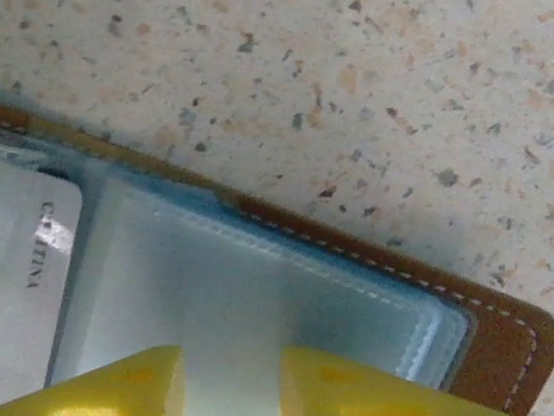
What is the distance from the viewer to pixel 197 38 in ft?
0.319

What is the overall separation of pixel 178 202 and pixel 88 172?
1.8 centimetres

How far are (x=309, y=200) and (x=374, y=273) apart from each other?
19 millimetres

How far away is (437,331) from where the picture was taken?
0.110 meters

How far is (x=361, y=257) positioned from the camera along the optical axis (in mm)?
111

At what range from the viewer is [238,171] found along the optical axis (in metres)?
0.107

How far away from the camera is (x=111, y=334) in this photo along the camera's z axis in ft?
0.351

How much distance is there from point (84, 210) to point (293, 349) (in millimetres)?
46

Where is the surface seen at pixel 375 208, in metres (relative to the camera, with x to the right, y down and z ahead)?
(0.019, 0.000, 0.110)

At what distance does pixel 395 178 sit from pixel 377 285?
0.067 ft

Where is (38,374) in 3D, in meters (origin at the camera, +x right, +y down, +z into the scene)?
(-0.049, 0.034, 0.110)

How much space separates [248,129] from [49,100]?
0.039m

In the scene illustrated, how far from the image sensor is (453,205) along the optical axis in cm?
11.1

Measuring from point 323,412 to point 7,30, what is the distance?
0.084m

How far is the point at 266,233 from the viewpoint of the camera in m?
0.106

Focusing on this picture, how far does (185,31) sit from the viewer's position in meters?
0.097

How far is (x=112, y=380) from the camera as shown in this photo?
7.7 cm

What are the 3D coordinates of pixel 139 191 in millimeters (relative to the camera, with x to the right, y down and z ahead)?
(-26, -3, 100)
